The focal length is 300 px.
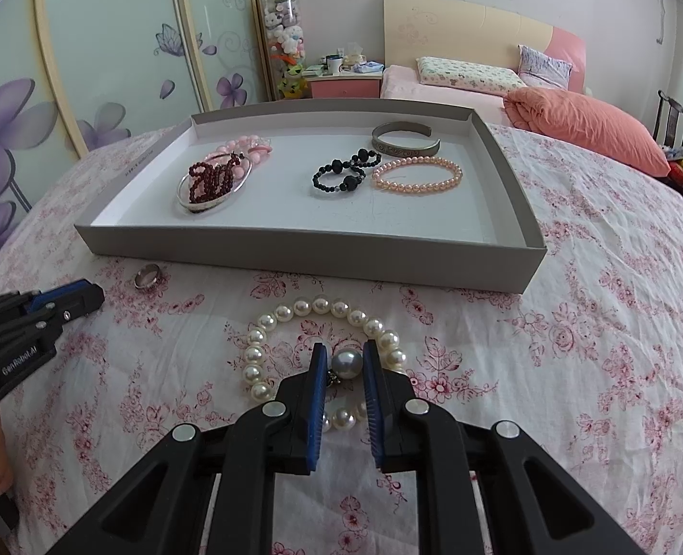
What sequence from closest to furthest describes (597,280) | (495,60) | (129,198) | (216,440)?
1. (216,440)
2. (597,280)
3. (129,198)
4. (495,60)

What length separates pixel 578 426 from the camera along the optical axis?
0.299 ft

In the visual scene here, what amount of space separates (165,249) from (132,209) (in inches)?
4.67

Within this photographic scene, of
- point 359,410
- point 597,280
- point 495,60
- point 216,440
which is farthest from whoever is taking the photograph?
point 495,60

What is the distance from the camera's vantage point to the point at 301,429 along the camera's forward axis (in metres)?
0.069

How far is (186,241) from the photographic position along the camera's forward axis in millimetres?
151

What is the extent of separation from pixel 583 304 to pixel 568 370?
48 millimetres

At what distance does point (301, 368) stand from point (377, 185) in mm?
141

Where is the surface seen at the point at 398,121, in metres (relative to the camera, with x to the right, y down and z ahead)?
(0.056, -0.156, 0.264)

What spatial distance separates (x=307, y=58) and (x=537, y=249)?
2.262 metres

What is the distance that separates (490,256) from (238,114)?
304 millimetres

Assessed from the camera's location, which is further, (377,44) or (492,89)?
(377,44)

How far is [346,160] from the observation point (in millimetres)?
233

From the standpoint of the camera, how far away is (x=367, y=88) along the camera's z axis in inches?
60.93

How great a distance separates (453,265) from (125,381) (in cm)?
18.1

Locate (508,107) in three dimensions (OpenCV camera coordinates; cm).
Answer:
(77.9, -79.6, 106.0)

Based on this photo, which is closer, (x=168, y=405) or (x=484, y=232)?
(x=168, y=405)

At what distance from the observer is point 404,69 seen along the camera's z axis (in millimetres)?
1506

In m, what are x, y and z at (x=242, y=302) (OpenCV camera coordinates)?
(-0.053, 0.013, 0.152)

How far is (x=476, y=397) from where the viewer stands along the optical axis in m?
0.111

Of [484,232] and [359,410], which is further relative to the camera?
[484,232]

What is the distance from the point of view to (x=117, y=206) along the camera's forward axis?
213 mm

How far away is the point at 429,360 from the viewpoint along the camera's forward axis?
12.5 cm
